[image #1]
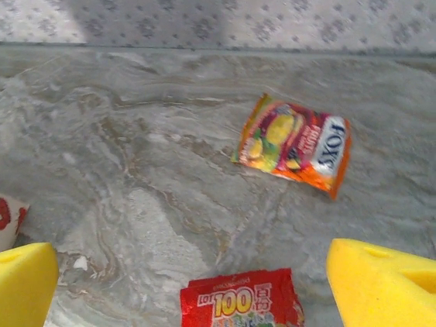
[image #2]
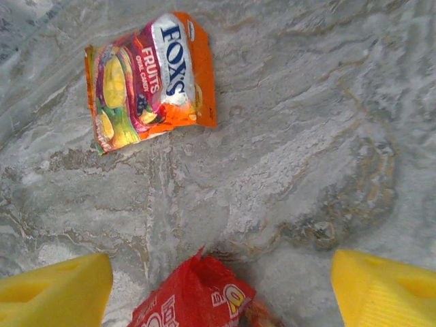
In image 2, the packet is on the left.
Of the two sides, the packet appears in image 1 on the right.
